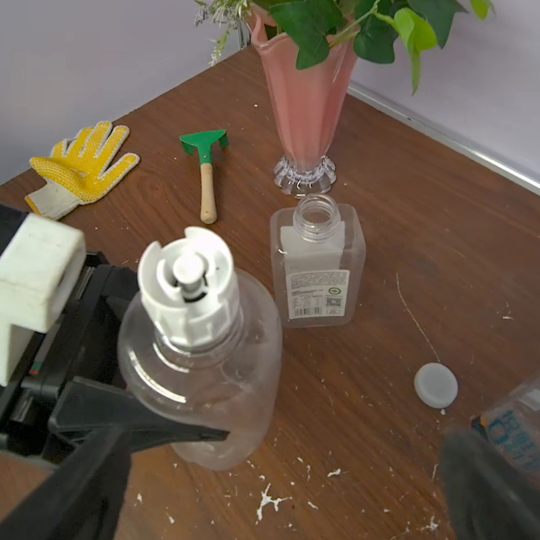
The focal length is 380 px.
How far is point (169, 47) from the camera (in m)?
0.745
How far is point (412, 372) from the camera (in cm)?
41.1
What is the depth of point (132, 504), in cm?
35.0
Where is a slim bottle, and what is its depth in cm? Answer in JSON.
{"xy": [200, 332], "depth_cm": 13.5}
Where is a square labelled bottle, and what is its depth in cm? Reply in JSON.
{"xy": [318, 244], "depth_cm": 34.1}
